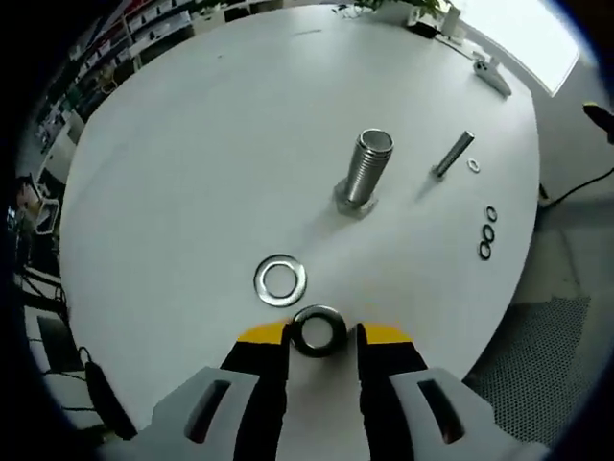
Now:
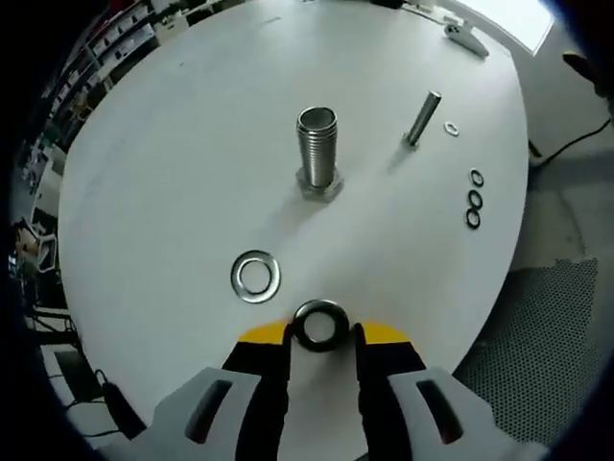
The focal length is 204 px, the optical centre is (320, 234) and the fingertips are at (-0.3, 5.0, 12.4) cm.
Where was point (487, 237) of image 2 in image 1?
[495, 269]
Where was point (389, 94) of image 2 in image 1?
[421, 125]
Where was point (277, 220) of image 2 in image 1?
[310, 229]
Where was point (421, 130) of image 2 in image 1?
[450, 164]
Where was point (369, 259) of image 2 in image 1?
[391, 277]
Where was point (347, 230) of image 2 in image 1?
[375, 248]
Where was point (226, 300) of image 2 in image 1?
[245, 300]
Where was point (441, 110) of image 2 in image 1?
[466, 147]
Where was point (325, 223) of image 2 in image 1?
[355, 238]
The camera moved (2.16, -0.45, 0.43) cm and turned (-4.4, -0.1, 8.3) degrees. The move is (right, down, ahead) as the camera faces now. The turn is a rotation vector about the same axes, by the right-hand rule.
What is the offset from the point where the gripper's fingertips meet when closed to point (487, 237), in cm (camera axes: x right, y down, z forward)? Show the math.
Match in image 1: (495, 269)
Lens distortion: too large to triangulate
Estimated depth ≈ 13.7 cm
Right of the camera ≈ 14.9 cm
Down from the camera ≈ 0.3 cm
From the fingertips = (right, down, depth) − fingertips = (14.9, 0.3, 13.7) − (-0.3, 5.0, 12.4) = (15.2, -4.7, 1.3) cm
If I closed now, would that point be between the fingertips? no
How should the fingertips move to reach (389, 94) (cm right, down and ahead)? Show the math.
Match in image 1: (421, 125)
Lens distortion: too large to triangulate
Estimated depth ≈ 17.5 cm
Right of the camera ≈ 7.5 cm
Down from the camera ≈ -15.3 cm
From the fingertips = (right, down, depth) − fingertips = (7.5, -15.3, 17.5) − (-0.3, 5.0, 12.4) = (7.8, -20.3, 5.1) cm
If I closed now, would that point be between the fingertips? no
